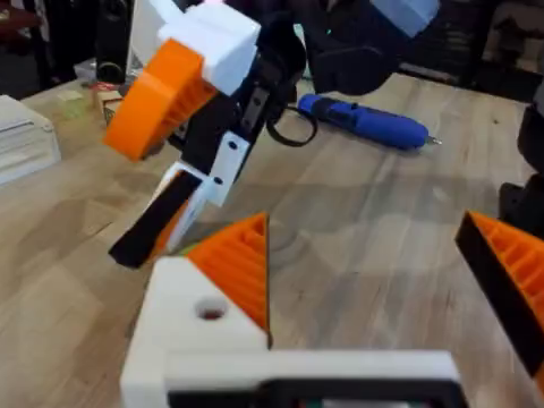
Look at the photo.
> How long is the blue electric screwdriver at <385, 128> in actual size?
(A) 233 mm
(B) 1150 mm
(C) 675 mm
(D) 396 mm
A
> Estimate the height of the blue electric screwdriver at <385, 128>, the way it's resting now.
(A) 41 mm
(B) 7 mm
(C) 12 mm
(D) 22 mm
A
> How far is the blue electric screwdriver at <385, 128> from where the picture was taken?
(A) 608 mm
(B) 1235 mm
A
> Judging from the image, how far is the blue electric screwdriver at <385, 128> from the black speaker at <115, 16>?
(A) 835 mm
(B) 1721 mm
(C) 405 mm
C
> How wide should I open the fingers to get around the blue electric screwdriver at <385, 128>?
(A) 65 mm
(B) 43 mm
B
